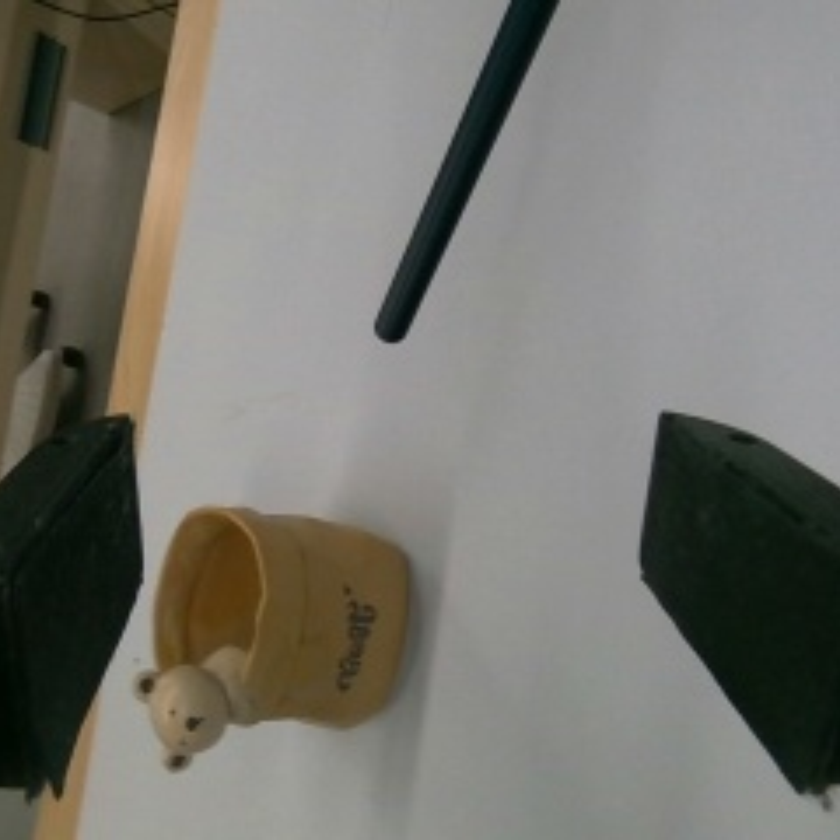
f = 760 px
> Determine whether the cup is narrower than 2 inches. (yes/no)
No.
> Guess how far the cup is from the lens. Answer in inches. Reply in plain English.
I'd estimate 10.0 inches.
